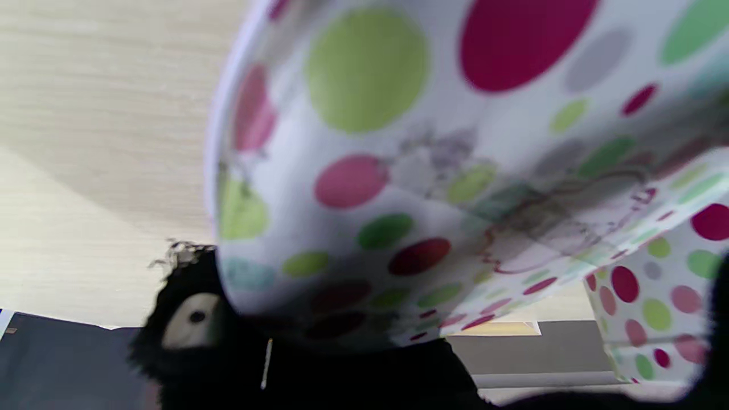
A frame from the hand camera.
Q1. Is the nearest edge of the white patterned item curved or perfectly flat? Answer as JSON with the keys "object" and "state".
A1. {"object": "white patterned item", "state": "curved"}

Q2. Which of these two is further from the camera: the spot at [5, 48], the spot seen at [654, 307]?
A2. The spot seen at [654, 307]

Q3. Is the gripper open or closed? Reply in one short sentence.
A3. The gripper appears to be open, with its black fingers spread apart.

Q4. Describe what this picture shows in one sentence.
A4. A close-up of a white item covered in pink, red, green and grey dots, above a pale wood-grain surface, with black gripper parts along the bottom and right edge.

